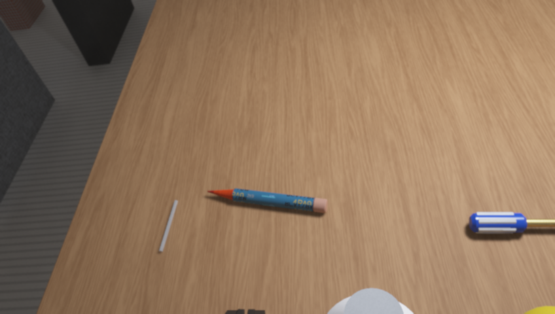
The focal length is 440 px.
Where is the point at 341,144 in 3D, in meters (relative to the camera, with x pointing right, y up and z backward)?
(0.072, 0.014, -0.496)

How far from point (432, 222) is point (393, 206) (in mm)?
39

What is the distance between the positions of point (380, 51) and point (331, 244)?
1.005 feet

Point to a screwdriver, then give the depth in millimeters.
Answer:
(504, 222), 384 millimeters

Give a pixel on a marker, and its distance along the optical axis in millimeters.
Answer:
[274,199], 442 millimeters

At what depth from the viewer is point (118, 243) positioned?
0.45 m

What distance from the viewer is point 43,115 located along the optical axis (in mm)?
2018

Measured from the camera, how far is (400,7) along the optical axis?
664 mm

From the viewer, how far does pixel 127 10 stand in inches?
99.30

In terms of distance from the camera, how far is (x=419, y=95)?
0.53 m

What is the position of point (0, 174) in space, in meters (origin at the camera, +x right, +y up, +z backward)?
(-1.081, -0.070, -1.721)

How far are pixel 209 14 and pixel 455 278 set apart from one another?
0.56m

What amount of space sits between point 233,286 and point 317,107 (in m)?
0.24

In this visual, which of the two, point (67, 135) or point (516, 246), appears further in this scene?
point (67, 135)

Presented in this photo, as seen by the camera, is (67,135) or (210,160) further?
(67,135)

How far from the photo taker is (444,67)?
55.9 centimetres

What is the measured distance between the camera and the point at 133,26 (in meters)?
2.49

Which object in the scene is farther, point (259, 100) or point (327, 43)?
point (327, 43)

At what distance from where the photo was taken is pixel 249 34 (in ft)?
2.21
